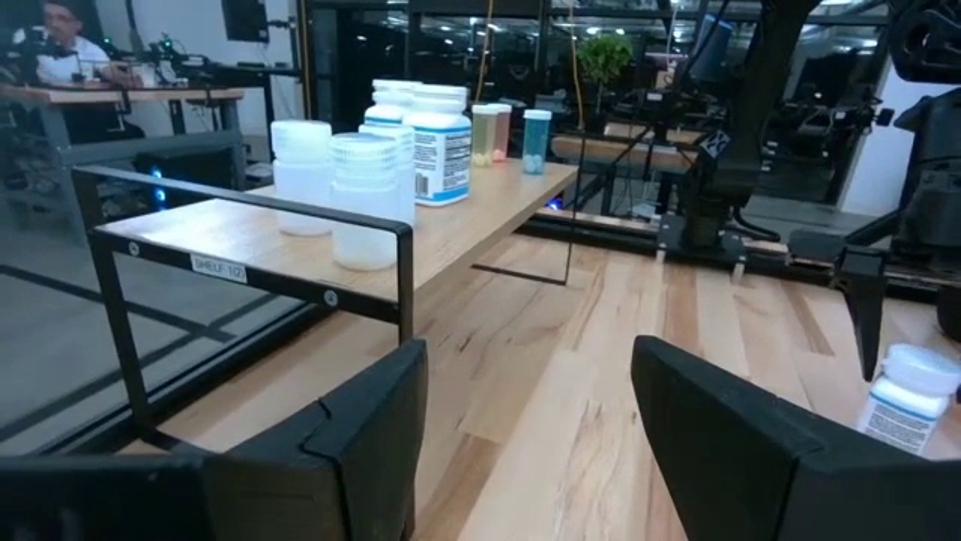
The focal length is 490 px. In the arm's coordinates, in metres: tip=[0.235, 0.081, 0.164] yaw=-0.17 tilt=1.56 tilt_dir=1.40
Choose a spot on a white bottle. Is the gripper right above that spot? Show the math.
White bottle: at (909, 397)
Where the gripper would land: below the image
Gap right in the image ~ 0.281 m
Gap up in the image ~ 0.178 m
Image right, in the arm's axes = (cos(yaw), sin(yaw)) = (cos(-0.17), sin(-0.17)) = (0.986, -0.169)
Image up, in the arm's axes = (-sin(yaw), cos(yaw)) = (0.169, 0.986)
Move = gap right * image right + gap up * image up = 0.281 * (0.986, -0.169) + 0.178 * (0.169, 0.986) = (0.307, 0.128) m
Target = tip + move = (0.235, 0.081) + (0.307, 0.128) = (0.542, 0.209) m
Length of the move = sqrt(0.307**2 + 0.128**2) = 0.333 m
Lined up (within 0.02 m)? 0.333 >= 0.02, so no
